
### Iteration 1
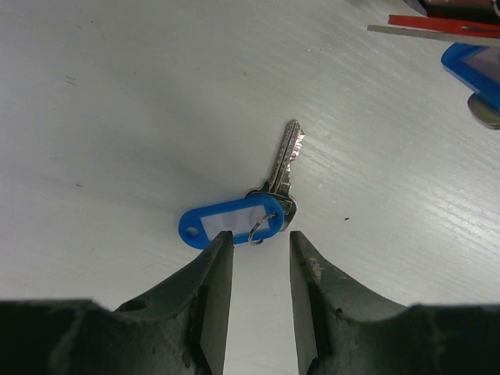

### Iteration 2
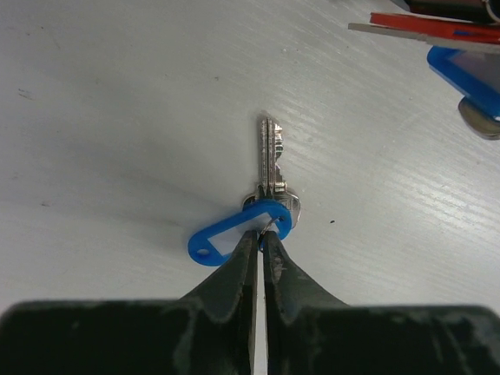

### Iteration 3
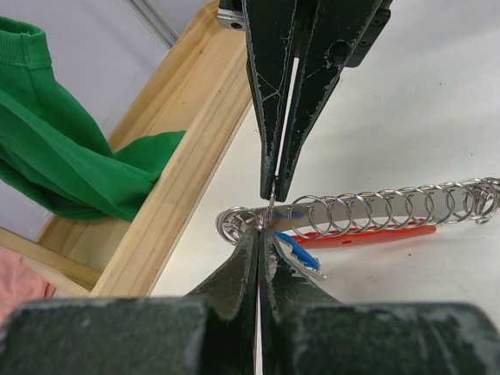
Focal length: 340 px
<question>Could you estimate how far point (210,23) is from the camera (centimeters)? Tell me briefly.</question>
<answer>Roughly 67.2 cm from the viewpoint.</answer>
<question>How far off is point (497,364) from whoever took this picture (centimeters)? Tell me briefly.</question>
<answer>2.9 cm, roughly.</answer>
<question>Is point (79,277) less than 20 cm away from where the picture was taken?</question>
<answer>No.</answer>
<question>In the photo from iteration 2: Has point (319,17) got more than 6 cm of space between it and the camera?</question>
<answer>Yes.</answer>
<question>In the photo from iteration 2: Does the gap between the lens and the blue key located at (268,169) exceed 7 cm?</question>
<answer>Yes.</answer>
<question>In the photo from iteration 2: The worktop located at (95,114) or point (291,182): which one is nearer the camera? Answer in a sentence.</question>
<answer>It looks like the worktop located at (95,114) is nearer.</answer>
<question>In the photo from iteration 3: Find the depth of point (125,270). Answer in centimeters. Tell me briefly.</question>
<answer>33.3 cm from the camera.</answer>
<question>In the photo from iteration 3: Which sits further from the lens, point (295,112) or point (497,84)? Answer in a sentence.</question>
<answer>Point (497,84) is the farther one.</answer>
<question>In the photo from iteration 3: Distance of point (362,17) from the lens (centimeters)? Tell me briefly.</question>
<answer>Looks like 11.0 cm.</answer>
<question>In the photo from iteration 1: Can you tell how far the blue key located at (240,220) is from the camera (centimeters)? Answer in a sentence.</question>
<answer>The blue key located at (240,220) sits about 15.7 cm away.</answer>
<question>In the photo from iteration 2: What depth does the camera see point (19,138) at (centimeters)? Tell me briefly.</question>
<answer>Depth: 12.0 cm.</answer>
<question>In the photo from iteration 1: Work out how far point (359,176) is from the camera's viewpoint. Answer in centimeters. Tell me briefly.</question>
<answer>14.8 cm from the camera.</answer>
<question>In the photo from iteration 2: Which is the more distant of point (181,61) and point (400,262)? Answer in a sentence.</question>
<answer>Point (400,262) is more distant.</answer>
